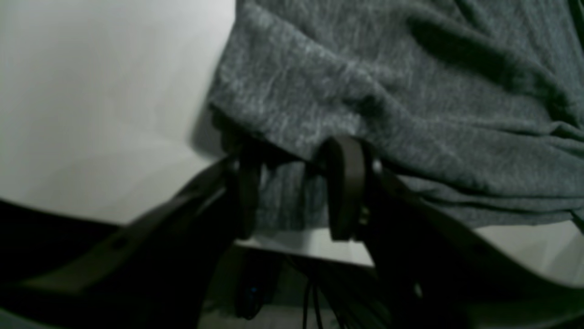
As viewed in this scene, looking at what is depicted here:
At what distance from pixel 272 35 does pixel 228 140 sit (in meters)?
0.047

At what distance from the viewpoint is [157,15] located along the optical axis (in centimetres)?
9.5

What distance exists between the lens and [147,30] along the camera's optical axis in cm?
9.5

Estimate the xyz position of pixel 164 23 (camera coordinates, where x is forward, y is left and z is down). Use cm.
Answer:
(9.7, 5.2, -5.6)

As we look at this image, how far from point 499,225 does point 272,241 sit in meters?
0.176

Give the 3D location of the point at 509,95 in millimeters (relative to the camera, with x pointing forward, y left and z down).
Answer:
(172, -149, -50)

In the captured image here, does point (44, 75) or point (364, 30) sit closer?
point (44, 75)

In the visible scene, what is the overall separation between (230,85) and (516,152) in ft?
0.657

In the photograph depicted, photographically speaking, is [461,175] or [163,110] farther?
[461,175]

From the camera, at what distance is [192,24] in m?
0.100

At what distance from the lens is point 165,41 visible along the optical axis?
9.8 centimetres

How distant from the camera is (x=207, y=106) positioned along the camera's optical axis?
0.107 meters

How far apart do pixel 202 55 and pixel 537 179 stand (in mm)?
238

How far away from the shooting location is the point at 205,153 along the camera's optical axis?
0.110 m

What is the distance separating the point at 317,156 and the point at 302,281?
827 mm

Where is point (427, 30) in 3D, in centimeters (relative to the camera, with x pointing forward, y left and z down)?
(14.1, -7.5, -7.8)

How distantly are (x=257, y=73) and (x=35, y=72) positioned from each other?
7.7cm

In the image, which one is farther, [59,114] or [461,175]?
[461,175]

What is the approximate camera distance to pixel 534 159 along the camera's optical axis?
0.595 feet

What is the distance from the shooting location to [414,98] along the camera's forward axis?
0.149 meters

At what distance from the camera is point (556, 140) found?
192 millimetres
